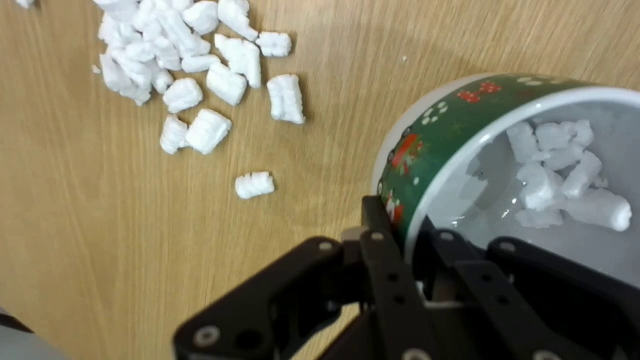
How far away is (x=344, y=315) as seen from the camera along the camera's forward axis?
0.34 metres

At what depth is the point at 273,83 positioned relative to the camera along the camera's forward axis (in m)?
0.24

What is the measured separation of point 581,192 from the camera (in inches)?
6.94

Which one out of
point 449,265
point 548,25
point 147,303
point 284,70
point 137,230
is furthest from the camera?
point 147,303

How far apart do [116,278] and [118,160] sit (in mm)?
167

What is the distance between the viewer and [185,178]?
31.9 centimetres

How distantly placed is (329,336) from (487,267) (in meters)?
0.29

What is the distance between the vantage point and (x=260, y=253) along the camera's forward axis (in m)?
0.34

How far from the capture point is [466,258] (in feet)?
0.38

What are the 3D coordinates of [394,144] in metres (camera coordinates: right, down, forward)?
(0.031, -0.016, 0.160)

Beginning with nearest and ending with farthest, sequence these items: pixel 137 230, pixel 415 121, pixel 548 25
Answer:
pixel 415 121
pixel 548 25
pixel 137 230

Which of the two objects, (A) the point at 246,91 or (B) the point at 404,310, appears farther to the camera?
(A) the point at 246,91

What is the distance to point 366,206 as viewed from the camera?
6.29 inches

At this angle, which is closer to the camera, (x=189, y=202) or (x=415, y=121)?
(x=415, y=121)

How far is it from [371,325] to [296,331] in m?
0.03

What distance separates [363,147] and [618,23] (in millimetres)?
151

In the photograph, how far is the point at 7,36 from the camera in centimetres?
30.1

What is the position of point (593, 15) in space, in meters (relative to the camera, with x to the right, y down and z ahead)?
(0.137, -0.084, 0.186)

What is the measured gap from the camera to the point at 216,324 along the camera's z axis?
8.7 centimetres

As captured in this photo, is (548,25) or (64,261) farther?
(64,261)

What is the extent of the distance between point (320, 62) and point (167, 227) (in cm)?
22.6

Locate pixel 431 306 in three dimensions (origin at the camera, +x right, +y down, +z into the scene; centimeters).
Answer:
(2.8, 3.3, 9.7)

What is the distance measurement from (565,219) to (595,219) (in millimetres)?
19
